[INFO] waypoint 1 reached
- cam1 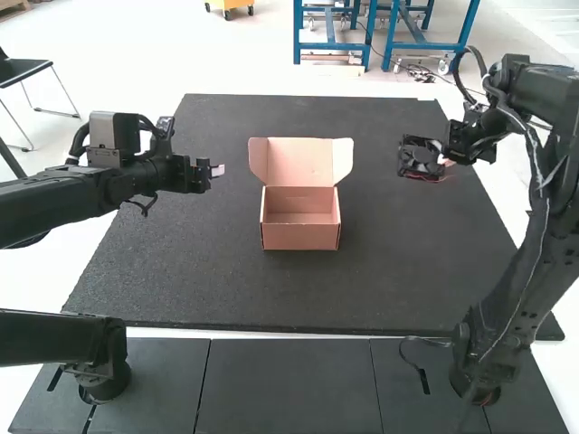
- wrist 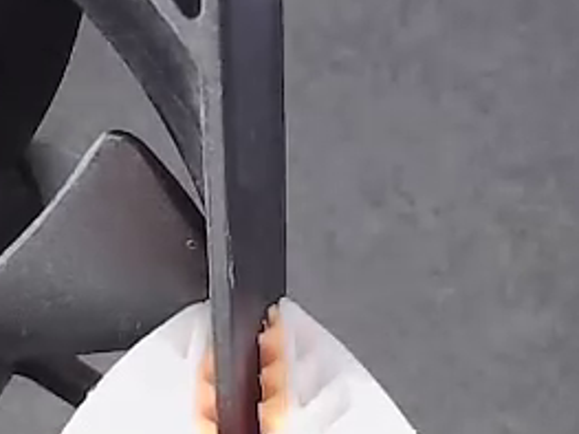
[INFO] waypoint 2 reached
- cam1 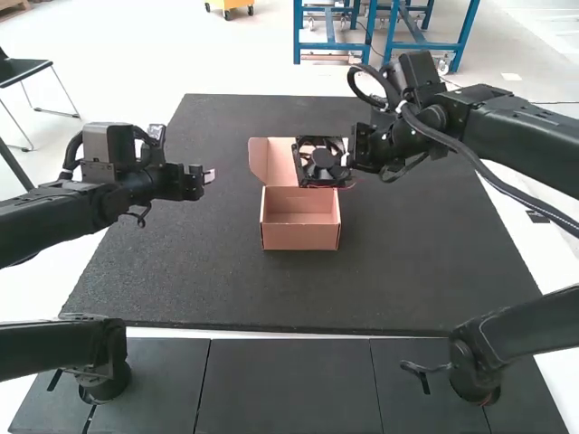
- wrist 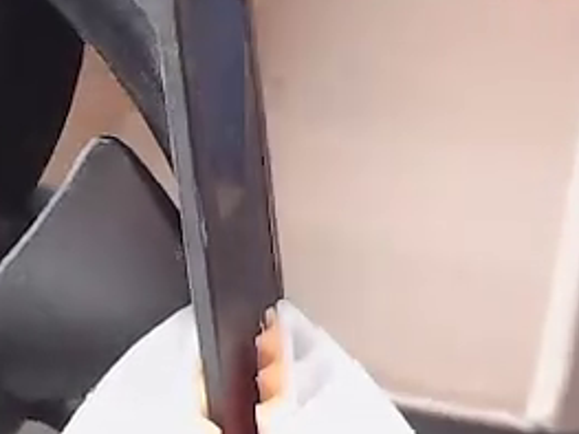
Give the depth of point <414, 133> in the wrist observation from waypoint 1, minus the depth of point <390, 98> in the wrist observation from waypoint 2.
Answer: -8.6 centimeters
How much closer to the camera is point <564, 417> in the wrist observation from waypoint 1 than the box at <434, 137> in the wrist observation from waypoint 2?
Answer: 8.1 centimeters
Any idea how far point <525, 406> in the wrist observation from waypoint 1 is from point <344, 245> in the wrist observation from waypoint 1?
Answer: About 5.8 centimeters
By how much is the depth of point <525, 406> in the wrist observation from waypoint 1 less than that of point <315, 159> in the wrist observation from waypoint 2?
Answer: 9.2 centimeters
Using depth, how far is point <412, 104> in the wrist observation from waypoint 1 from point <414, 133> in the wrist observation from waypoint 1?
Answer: About 0.7 centimeters
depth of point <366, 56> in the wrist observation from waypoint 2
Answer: About 36.8 centimeters
